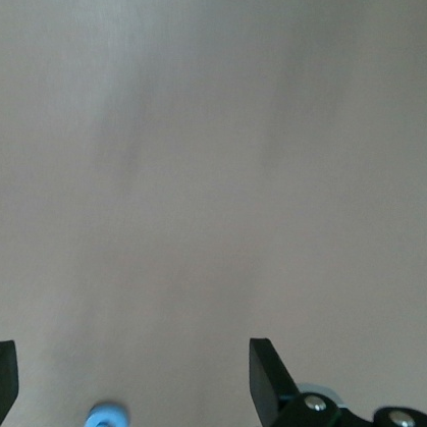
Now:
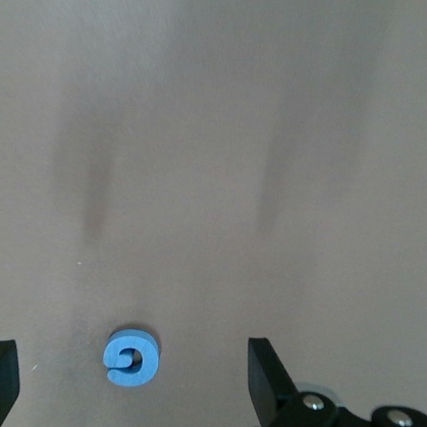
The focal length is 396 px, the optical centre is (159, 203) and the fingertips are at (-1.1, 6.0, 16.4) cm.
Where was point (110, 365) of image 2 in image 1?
out of view
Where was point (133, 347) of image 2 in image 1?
[107, 421]
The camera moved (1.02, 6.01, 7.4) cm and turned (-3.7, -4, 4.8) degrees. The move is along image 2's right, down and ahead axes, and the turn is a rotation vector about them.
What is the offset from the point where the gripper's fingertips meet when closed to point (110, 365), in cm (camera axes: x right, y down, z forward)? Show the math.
In image 1: out of view, so can't triangulate
Depth ≈ 22.3 cm
Right of the camera = (x - centre x) × depth / focal length = (110 - 159) × 22.3 / 396 = -2.8 cm
Down from the camera = (y - centre y) × depth / focal length = (365 - 203) × 22.3 / 396 = 9.1 cm
Offset = (right, down, depth) - fingertips = (-2.8, 9.1, 22.3) - (-1.1, 6.0, 16.4) = (-1.7, 3.1, 5.9) cm
Would closing now pinch that exact spot? no
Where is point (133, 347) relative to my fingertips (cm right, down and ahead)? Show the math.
In image 1: (107, 421)
Lens distortion: small
Without the rotation = (107, 421) rotated by (3.7, 4, -4.8) degrees = (153, 390)
Shift in y = 390 - 347 = 43 px
Pixels from centre = 390 - 203 = 187 px
Depth = (focal length × move down - pixels from centre × move ahead) / shift = (396 × 6.01 - 187 × 7.4) / 43 = (2379.96 - 1383.8) / 43 = 996.16 / 43 = 23.2 cm
Right of the camera = (x - centre x) × depth / focal length = (133 - 159) × 23.2 / 396 = -1.5 cm
Down from the camera = (y - centre y) × depth / focal length = (347 - 203) × 23.2 / 396 = 8.4 cm
Offset = (right, down, depth) - fingertips = (-1.5, 8.4, 23.2) - (-1.1, 6.0, 16.4) = (-0.4, 2.4, 6.8) cm
Would closing now pinch that exact spot? no
